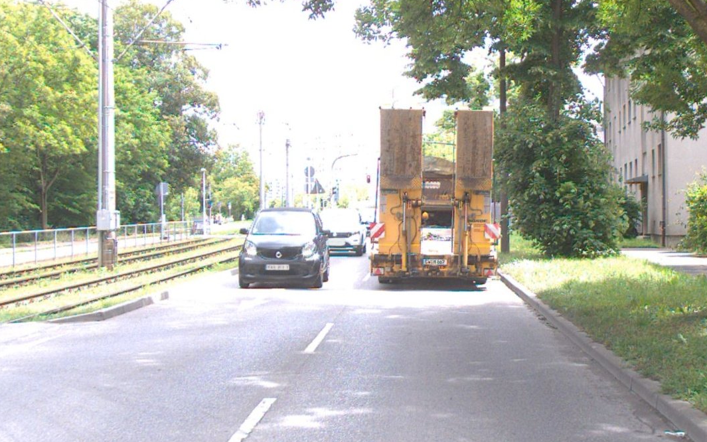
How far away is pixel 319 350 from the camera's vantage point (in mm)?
12226

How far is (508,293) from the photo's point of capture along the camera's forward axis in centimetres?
2041

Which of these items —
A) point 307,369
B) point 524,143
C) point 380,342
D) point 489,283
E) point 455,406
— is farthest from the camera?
point 524,143

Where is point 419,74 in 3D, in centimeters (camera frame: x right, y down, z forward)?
(181, -379, 2904)

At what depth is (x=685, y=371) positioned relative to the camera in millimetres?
8698

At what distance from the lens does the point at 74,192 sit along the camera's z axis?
69425mm

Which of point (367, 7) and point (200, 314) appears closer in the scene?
point (200, 314)

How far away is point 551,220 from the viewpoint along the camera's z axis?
1156 inches

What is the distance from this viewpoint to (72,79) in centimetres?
5625

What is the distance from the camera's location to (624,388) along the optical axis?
30.8ft

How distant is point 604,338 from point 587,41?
18.3 meters

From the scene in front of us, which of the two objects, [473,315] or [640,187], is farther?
[640,187]

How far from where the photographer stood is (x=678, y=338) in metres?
11.1

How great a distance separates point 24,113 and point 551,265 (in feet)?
120

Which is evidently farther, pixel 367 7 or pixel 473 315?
pixel 367 7

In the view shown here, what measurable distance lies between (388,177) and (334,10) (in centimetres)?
635

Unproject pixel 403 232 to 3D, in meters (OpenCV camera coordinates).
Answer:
(0.97, 0.22, 20.76)

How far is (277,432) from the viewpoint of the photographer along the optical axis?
7531 millimetres

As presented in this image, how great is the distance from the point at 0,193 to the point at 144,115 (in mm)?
18927

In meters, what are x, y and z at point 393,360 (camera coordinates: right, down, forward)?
(0.43, 1.40, 11.28)

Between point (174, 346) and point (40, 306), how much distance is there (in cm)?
648

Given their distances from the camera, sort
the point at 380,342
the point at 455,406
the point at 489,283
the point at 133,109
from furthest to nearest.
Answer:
1. the point at 133,109
2. the point at 489,283
3. the point at 380,342
4. the point at 455,406

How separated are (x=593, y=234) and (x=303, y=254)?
10465 mm
